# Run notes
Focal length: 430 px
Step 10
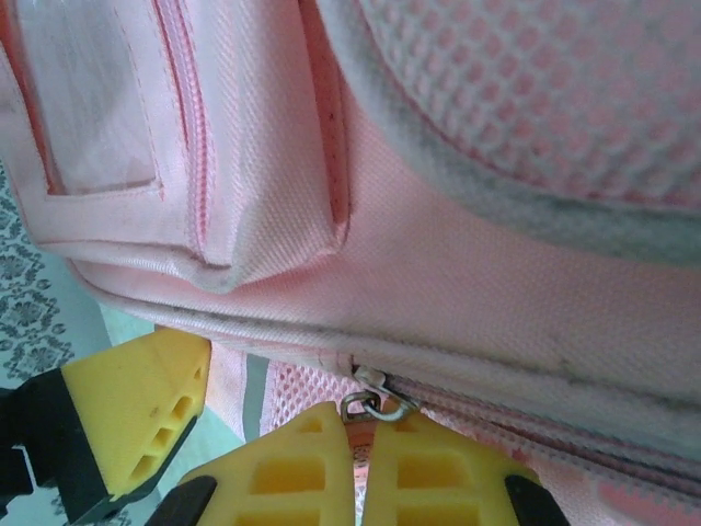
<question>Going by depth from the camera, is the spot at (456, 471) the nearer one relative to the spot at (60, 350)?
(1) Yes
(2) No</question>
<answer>(1)</answer>
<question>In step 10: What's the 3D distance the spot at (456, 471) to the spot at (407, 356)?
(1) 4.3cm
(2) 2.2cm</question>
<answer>(2)</answer>
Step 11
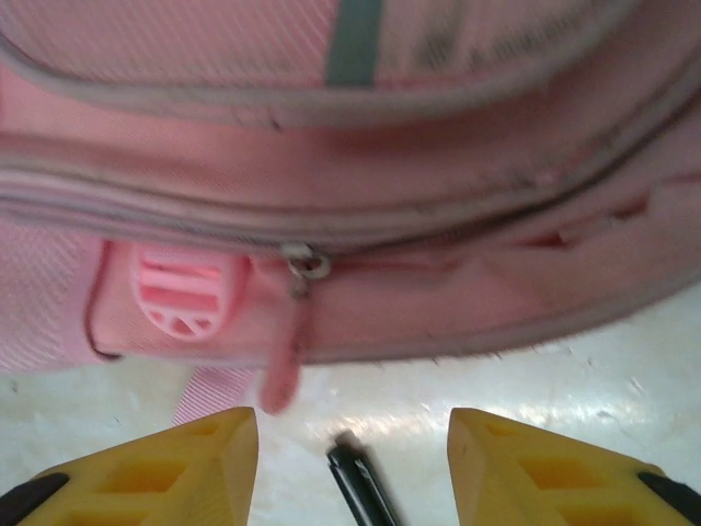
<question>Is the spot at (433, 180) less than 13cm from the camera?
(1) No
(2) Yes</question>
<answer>(2)</answer>
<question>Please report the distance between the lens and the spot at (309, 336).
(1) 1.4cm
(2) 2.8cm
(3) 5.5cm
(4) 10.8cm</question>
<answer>(4)</answer>
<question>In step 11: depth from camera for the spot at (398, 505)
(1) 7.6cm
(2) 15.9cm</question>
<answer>(2)</answer>
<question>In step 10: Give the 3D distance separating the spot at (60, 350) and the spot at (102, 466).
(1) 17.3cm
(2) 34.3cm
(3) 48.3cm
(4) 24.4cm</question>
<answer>(3)</answer>
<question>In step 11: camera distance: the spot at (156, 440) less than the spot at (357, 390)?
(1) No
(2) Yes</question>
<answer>(2)</answer>
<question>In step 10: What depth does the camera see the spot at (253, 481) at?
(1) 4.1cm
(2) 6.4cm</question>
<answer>(2)</answer>
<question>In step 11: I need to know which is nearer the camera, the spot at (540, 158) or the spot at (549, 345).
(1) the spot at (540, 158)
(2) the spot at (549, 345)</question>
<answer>(1)</answer>
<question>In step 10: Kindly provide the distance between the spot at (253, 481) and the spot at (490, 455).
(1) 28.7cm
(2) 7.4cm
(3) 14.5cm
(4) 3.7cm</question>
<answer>(4)</answer>
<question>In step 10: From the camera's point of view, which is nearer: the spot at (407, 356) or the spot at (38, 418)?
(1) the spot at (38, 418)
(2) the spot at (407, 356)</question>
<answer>(2)</answer>
